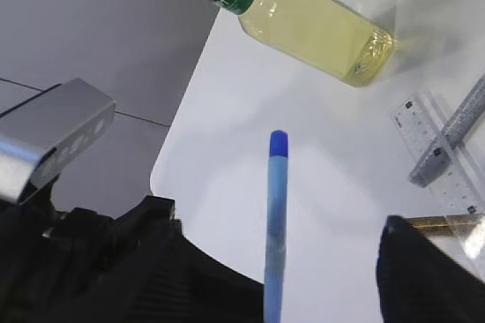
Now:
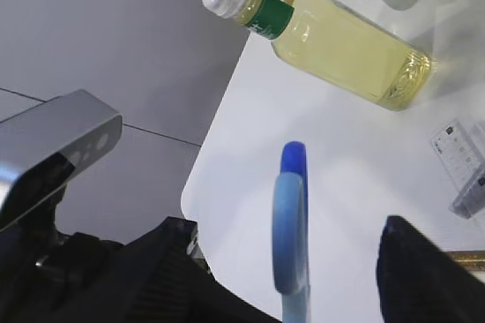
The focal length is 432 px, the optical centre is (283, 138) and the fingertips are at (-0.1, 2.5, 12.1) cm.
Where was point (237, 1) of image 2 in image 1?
out of view
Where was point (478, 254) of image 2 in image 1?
[432, 220]
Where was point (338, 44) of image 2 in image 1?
[304, 20]
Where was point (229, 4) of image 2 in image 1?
out of view
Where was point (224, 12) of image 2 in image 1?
out of view
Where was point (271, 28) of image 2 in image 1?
[237, 3]
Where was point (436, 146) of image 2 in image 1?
[396, 120]
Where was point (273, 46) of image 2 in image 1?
[240, 21]
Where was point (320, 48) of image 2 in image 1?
[287, 24]
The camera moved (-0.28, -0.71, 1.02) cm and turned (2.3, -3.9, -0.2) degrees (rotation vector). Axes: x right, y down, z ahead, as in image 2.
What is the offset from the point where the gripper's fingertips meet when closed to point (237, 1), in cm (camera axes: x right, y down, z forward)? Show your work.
Same point in image 1: out of view, so can't triangulate
Estimated depth: about 30.7 cm
Right of the camera = (x - centre x) * depth / focal length = (237 - 283) * 30.7 / 432 = -3.3 cm
Down from the camera = (y - centre y) * depth / focal length = (1 - 138) * 30.7 / 432 = -9.7 cm
From the fingertips = (right, down, depth) - fingertips = (-3.3, -9.7, 30.7) - (-0.1, 2.5, 12.1) = (-3.2, -12.2, 18.6) cm
Between the fingers? no
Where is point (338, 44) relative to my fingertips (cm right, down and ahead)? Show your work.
Same point in image 1: (304, 20)
Lens distortion: small
Corrected for the turn = (304, 20) rotated by (-2.3, 3.9, 0.2) degrees = (334, 38)
Shift in y = 38 - 44 = -6 px, too small to triangulate
Estimated depth: about 35.0 cm
Right of the camera = (x - centre x) * depth / focal length = (338 - 283) * 35.0 / 432 = 4.5 cm
Down from the camera = (y - centre y) * depth / focal length = (44 - 138) * 35.0 / 432 = -7.6 cm
From the fingertips = (right, down, depth) - fingertips = (4.5, -7.6, 35.0) - (-0.1, 2.5, 12.1) = (4.6, -10.1, 22.9) cm
Between the fingers? no
